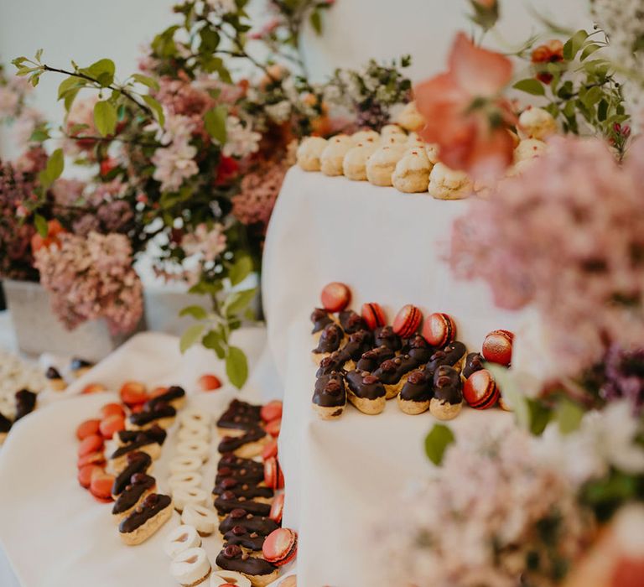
object length the chocolate eclair at (246,565) (cm) = 6.7
grip width for the macaron shell at (280,546) (cm) = 4.2
which nearer the coral flower at (470,110) vs the red macaron at (480,390) = coral flower
object width the red macaron at (480,390) (cm) = 3.9
